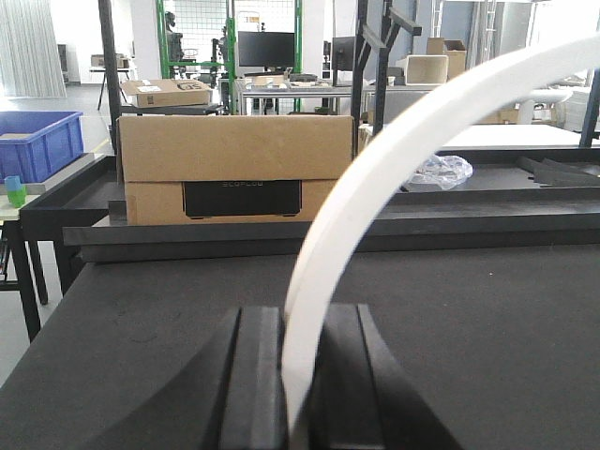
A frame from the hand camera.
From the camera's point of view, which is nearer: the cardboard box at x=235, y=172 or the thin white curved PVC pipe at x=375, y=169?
The thin white curved PVC pipe is nearer.

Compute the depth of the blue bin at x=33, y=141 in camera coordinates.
Around 1394 mm.

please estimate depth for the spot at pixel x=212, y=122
Roughly 883 mm.

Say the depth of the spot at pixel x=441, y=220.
956 mm, roughly.

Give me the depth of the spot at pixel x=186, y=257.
I'd estimate 940 mm.

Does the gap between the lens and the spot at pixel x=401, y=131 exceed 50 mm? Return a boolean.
True

